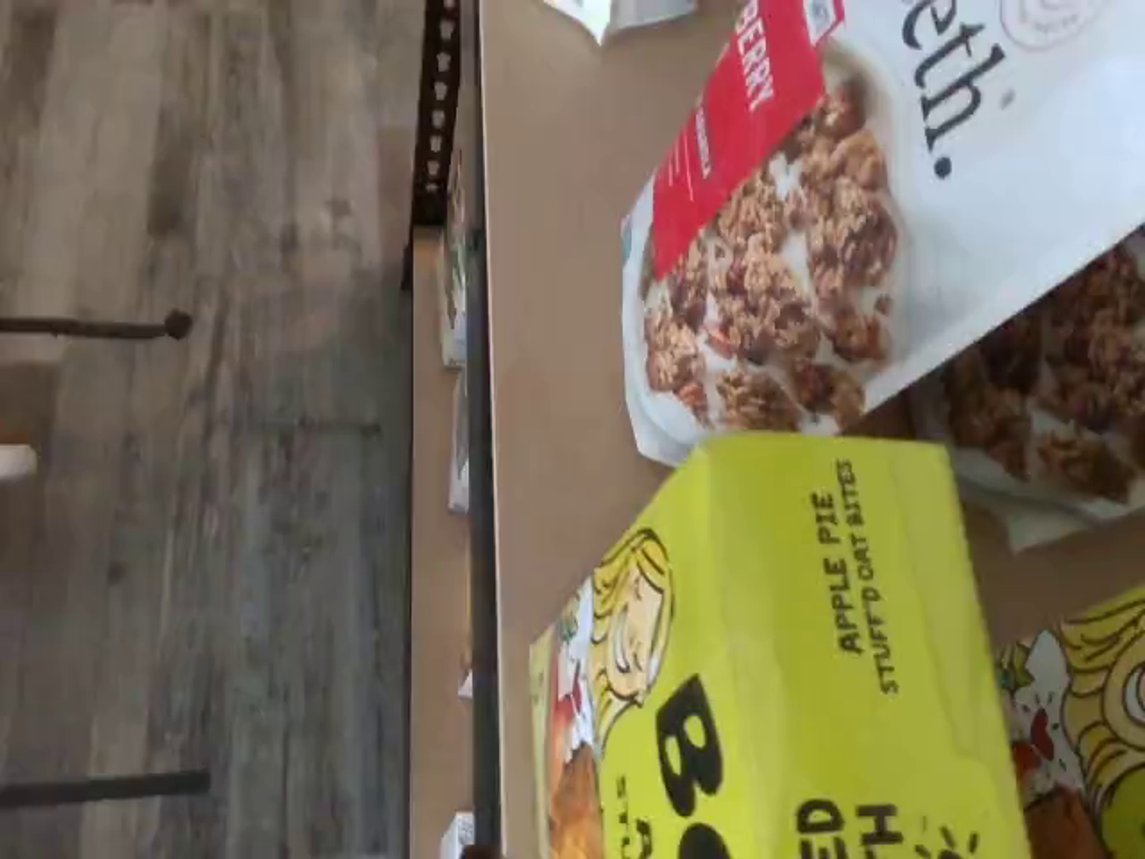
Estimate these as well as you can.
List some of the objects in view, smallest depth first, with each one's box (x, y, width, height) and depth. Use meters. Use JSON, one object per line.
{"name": "yellow green snack box", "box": [530, 435, 499, 424], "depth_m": 0.173}
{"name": "white granola bag", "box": [621, 0, 524, 464], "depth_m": 0.255}
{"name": "yellow green snack box", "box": [997, 587, 148, 272], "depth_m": 0.264}
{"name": "white granola bag", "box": [912, 233, 233, 316], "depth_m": 0.322}

